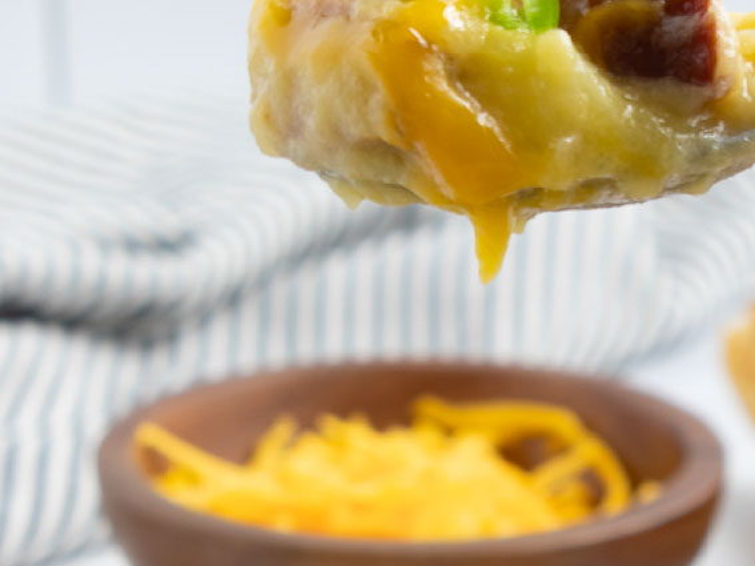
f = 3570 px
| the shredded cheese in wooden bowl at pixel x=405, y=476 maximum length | 0.09m |
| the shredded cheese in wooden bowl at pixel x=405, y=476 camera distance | 0.60m |
